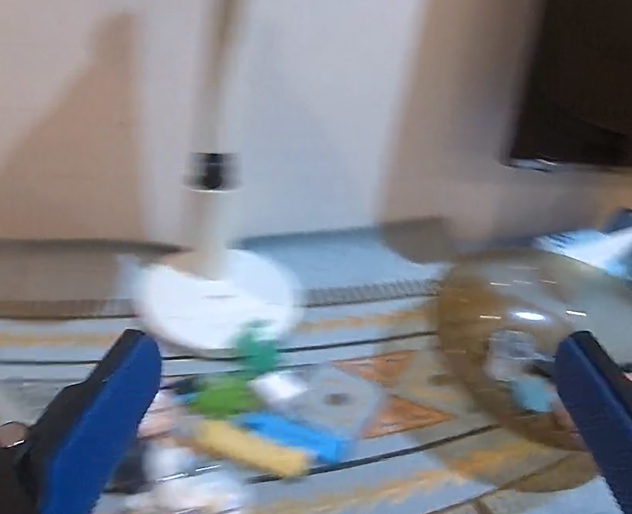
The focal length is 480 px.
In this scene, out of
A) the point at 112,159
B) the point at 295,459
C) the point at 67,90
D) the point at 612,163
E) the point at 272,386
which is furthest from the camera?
the point at 612,163

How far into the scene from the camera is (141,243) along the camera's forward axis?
52.0 centimetres

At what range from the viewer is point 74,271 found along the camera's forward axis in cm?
47.0

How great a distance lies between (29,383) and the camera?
1.120 ft

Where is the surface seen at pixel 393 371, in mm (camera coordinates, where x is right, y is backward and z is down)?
(69, -424, 105)

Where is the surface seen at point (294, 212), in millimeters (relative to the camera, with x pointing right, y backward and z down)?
(-25, -554, -51)

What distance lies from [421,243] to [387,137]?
0.148 m

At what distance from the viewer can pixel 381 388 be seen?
40.6 centimetres

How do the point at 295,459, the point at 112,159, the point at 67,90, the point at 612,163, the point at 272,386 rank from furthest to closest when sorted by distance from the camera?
1. the point at 612,163
2. the point at 112,159
3. the point at 67,90
4. the point at 272,386
5. the point at 295,459

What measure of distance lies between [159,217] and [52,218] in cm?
12.6

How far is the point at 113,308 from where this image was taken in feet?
1.443

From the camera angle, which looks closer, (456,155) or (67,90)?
(67,90)

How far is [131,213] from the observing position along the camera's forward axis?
0.499 m

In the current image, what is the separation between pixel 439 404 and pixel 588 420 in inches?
12.76

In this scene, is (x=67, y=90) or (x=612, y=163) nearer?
(x=67, y=90)

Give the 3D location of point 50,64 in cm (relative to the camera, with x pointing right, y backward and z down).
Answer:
(-26.5, -38.7, -17.7)

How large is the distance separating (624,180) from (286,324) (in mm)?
638

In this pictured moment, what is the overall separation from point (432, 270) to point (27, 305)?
45.9cm

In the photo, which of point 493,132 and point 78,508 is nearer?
point 78,508

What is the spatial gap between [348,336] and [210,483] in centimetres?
21.5

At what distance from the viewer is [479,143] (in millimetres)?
570

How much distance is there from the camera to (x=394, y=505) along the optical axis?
0.307 meters

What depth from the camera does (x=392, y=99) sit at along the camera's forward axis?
50.6 centimetres
